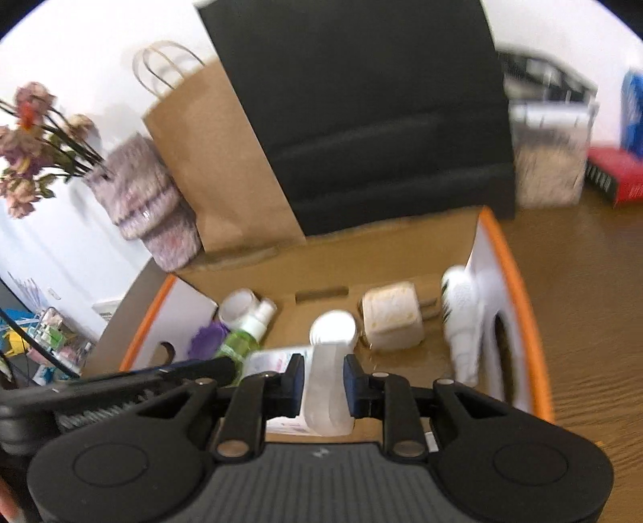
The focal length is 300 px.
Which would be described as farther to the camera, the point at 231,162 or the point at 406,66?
the point at 231,162

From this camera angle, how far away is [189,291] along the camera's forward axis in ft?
1.068

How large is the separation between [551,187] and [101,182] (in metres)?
0.604

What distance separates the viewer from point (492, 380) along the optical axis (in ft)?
0.562

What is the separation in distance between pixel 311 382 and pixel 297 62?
267 mm

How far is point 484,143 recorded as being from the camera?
231 mm

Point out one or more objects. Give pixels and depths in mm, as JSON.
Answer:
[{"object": "open cardboard box", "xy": [519, 282], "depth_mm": 153}]

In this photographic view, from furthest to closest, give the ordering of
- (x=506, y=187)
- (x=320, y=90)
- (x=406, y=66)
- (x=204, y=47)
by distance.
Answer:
(x=204, y=47), (x=506, y=187), (x=320, y=90), (x=406, y=66)

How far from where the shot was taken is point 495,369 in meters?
0.169

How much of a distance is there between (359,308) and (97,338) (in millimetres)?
1713

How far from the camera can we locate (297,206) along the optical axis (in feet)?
1.124

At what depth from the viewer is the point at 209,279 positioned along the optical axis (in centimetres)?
32.4

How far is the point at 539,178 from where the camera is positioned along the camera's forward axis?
9.75 inches

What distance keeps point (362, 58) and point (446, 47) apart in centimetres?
7.6

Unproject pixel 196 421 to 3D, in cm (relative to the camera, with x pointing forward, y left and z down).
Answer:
(6.7, 3.2, 3.4)

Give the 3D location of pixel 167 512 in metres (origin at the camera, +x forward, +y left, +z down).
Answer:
(0.034, 0.025, 0.036)

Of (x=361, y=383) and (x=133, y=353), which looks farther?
(x=133, y=353)

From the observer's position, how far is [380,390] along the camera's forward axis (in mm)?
96
